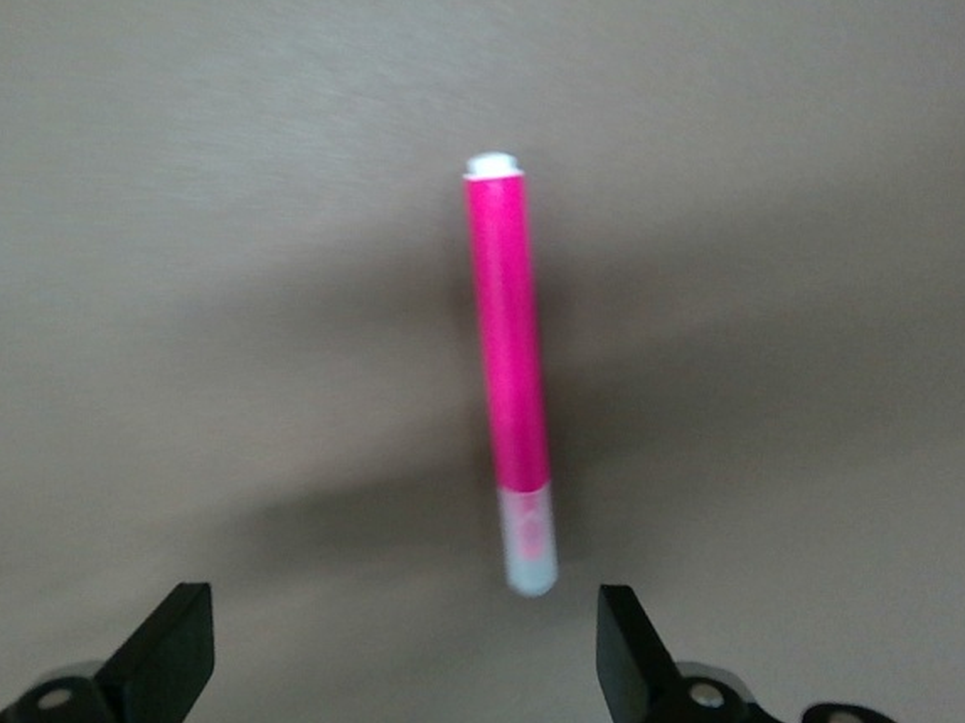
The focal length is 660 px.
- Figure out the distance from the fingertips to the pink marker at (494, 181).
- Approximately 10.9 centimetres.
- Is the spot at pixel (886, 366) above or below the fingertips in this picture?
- Above.
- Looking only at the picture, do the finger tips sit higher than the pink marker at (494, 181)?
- No.
